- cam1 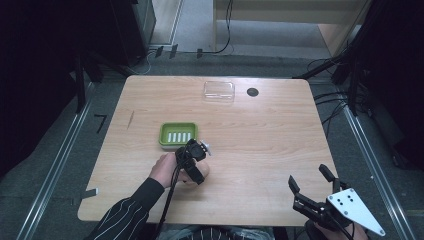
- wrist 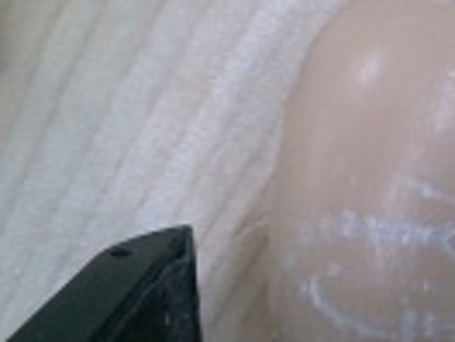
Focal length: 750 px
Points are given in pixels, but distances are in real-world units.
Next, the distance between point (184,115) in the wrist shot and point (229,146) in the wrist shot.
0.8 cm

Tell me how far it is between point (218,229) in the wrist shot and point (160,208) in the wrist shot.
1.0 cm

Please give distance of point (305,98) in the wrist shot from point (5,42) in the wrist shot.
5.9 cm

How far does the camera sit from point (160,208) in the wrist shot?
12.2 cm

